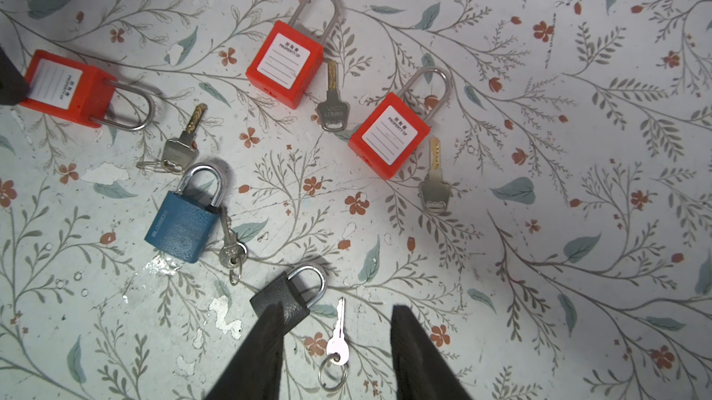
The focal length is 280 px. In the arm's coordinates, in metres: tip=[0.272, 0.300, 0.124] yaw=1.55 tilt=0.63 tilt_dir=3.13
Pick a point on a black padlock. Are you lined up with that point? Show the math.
Black padlock: at (284, 293)
Spot straight below the gripper: (336, 263)
Offset right in the image: about -0.035 m
Offset up in the image: about -0.016 m
Image right, in the arm's axes = (cos(yaw), sin(yaw)) = (cos(1.55), sin(1.55)) = (0.021, 1.000)
Image up, in the arm's axes = (-sin(yaw), cos(yaw)) = (-1.000, 0.021)
Move = offset right * image right + offset up * image up = -0.035 * (0.021, 1.000) + (-0.016) * (-1.000, 0.021) = (0.015, -0.035) m
Target = tip + move = (0.272, 0.300) + (0.015, -0.035) = (0.287, 0.265) m
Distance to move = sqrt(0.015^2 + (-0.035)^2) = 0.038 m
Lined up (within 0.02 m)? 0.038 >= 0.02, so no
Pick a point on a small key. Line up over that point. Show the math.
Small key: at (338, 340)
Spot straight below the gripper: (336, 263)
Offset right in the image: about 0.001 m
Offset up in the image: about -0.049 m
Image right, in the arm's axes = (cos(yaw), sin(yaw)) = (cos(1.55), sin(1.55)) = (0.021, 1.000)
Image up, in the arm's axes = (-sin(yaw), cos(yaw)) = (-1.000, 0.021)
Move = offset right * image right + offset up * image up = 0.001 * (0.021, 1.000) + (-0.049) * (-1.000, 0.021) = (0.049, 0.000) m
Target = tip + move = (0.272, 0.300) + (0.049, 0.000) = (0.321, 0.300) m
Distance to move = sqrt(0.049^2 + 0.000^2) = 0.049 m
Lined up to begin with (within 0.02 m)? 0.049 >= 0.02, so no
